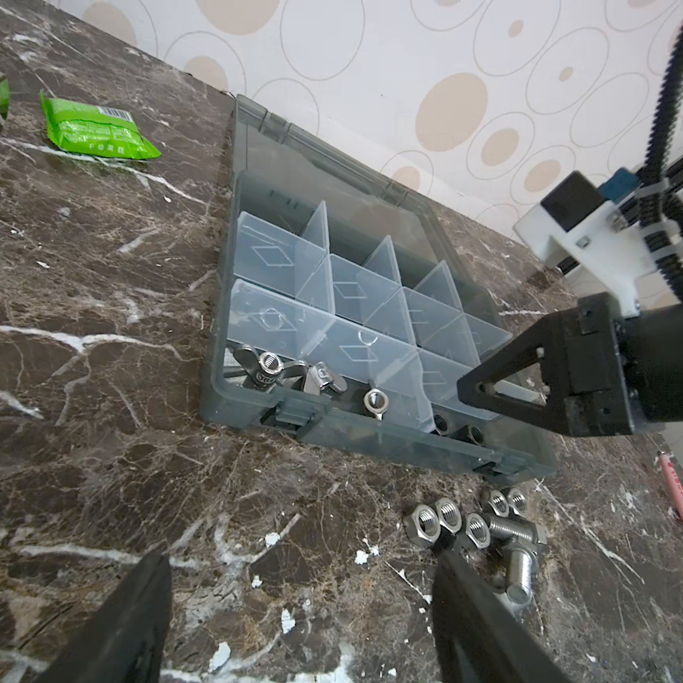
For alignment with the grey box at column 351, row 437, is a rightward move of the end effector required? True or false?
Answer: True
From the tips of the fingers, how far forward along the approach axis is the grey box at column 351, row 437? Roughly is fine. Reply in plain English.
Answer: The fingertips would draw even with the grey box at column 351, row 437 after a forward move of 0.15 meters.
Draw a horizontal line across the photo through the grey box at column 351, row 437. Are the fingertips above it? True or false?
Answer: False.
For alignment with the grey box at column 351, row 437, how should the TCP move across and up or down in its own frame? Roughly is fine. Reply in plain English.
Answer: The sideways and vertical offset from the gripper's axis to the grey box at column 351, row 437 is 0.04 meters to the right and 0.08 meters down.
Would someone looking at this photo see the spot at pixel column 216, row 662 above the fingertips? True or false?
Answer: False.
